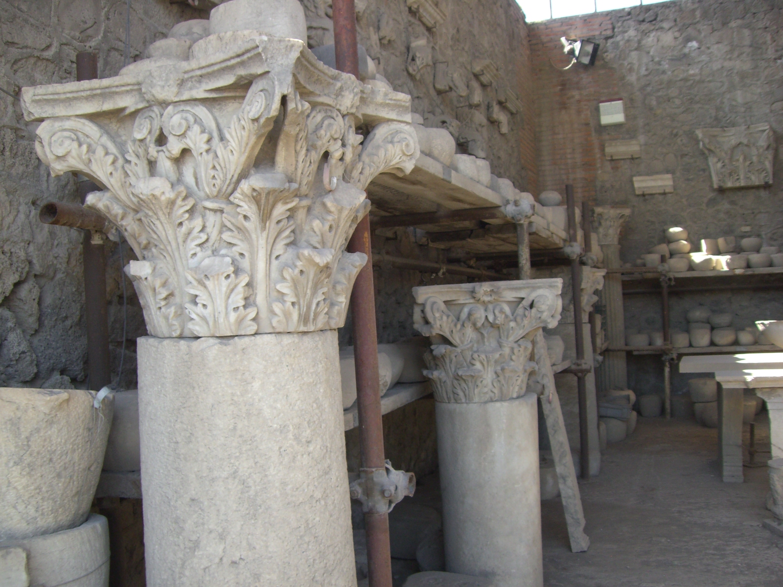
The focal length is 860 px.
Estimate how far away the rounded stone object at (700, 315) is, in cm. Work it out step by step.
Edge pixels: (686, 313), (711, 313)
Real span ≈ 22.7 cm
Span in the image = 711 - 686 = 25 px
Depth = focal length × real span / span in the image = 860 × 22.7 / 25 = 780.9 cm
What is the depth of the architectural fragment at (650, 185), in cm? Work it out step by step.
Edge pixels: (634, 186), (673, 183)
Real span ≈ 38.5 cm
Span in the image = √((673 - 634)² + (186 - 183)²) = 39 px
Depth = focal length × real span / span in the image = 860 × 38.5 / 39 = 849.0 cm
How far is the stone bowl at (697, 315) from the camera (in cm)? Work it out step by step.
Edge pixels: (686, 313), (710, 313)
Real span ≈ 22.4 cm
Span in the image = 710 - 686 = 24 px
Depth = focal length × real span / span in the image = 860 × 22.4 / 24 = 802.7 cm
